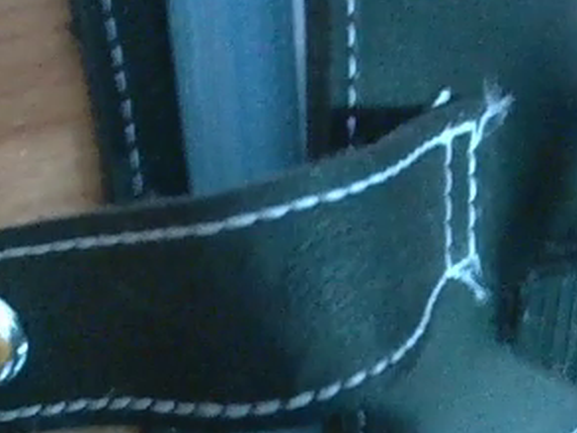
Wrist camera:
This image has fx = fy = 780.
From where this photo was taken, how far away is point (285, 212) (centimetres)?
7

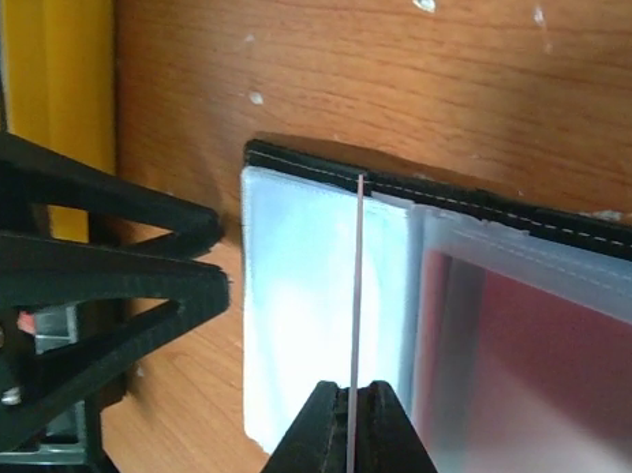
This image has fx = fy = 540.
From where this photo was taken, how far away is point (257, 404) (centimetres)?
18

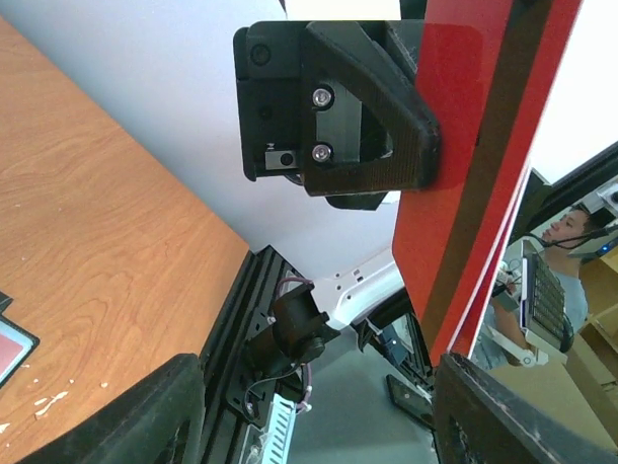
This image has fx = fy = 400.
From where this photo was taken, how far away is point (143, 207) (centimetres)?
63

